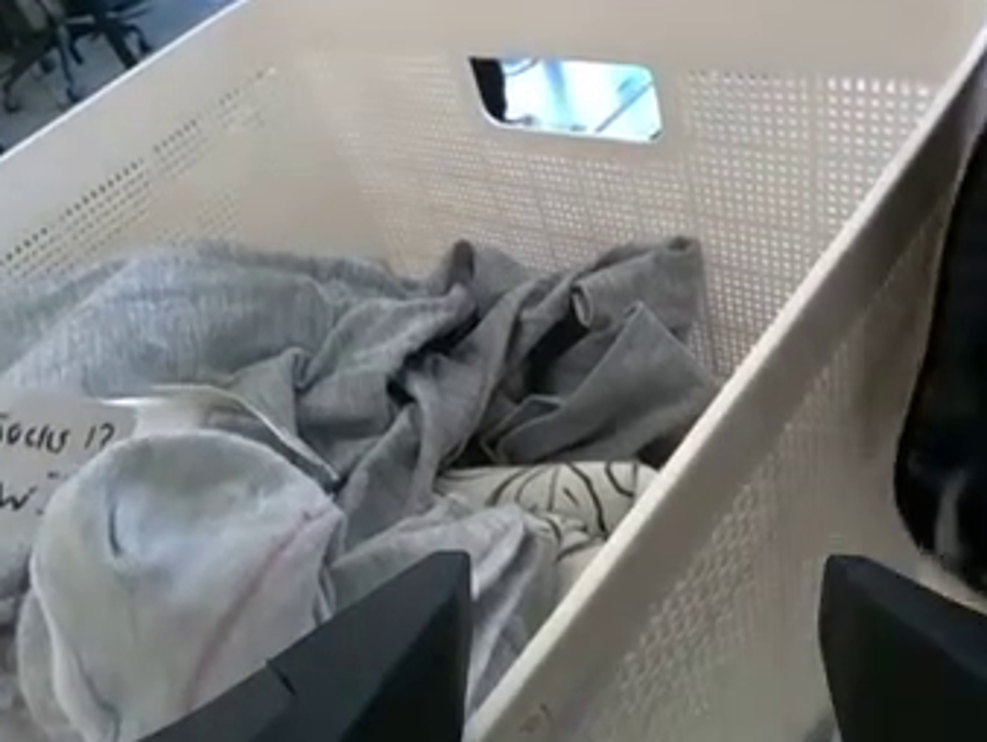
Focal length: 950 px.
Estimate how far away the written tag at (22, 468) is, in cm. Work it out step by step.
Physical span ~ 3.3 cm
Edges: (12, 534), (35, 393)
Apparent span = sqrt((35 - 12)**2 + (534 - 393)**2) = 143 px
Distance from the camera = focal length * physical span / apparent span = 950 * 3.3 / 143 = 21.9 cm
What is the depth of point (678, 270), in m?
0.318
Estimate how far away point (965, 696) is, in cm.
7.2
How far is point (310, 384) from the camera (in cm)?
30.1
